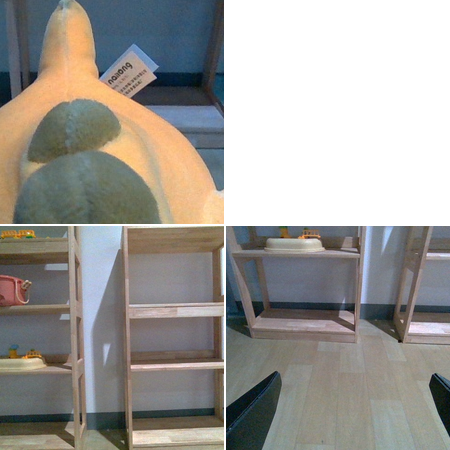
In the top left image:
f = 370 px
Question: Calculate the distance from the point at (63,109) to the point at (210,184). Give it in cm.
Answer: My estimate is 9.0 centimetres.

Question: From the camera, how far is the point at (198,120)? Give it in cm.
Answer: 117.4 centimetres, roughly.

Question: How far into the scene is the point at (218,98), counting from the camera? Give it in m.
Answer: Its depth is about 1.297 metres.

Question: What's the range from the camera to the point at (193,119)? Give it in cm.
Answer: 117.8 centimetres from the camera.

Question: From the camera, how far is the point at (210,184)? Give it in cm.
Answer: Depth: 14.7 centimetres.

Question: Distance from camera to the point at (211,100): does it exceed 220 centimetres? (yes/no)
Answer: No

